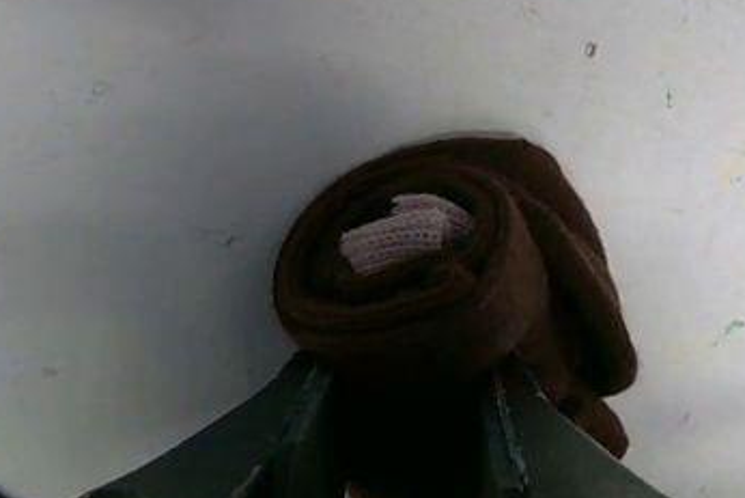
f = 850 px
* **finger-to-brown fabric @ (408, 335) gap:** 0.022 m
